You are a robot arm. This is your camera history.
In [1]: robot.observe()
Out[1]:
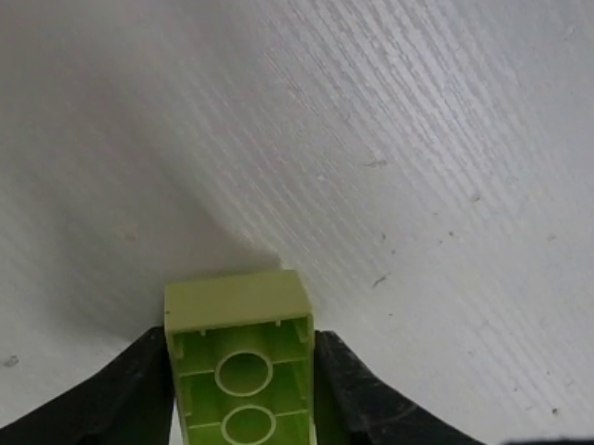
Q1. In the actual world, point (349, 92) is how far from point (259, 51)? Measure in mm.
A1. 22 millimetres

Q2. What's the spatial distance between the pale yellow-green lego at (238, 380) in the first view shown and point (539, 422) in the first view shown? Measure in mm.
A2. 113 millimetres

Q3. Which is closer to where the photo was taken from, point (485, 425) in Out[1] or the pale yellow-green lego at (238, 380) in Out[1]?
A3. The pale yellow-green lego at (238, 380) in Out[1]

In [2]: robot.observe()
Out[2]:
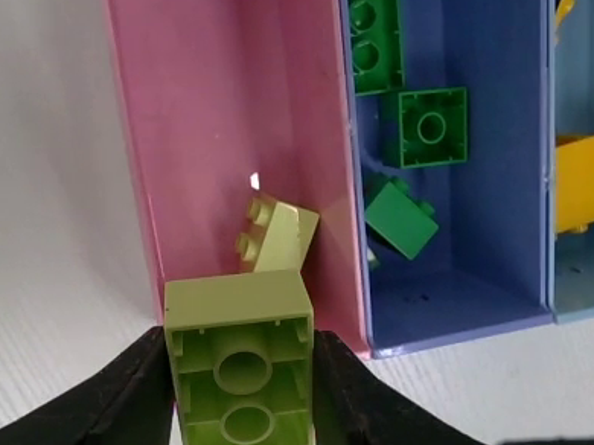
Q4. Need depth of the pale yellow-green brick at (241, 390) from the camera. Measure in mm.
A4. 130 millimetres

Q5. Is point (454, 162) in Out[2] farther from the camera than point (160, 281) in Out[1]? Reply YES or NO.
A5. YES

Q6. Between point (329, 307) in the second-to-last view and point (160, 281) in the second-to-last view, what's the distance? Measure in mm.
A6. 44 millimetres

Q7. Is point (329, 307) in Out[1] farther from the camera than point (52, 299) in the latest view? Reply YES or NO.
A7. NO

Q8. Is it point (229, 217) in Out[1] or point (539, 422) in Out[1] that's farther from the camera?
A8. Point (539, 422) in Out[1]

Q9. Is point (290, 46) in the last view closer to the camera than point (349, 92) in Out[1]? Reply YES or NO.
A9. NO

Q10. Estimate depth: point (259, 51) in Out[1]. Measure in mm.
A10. 124 millimetres

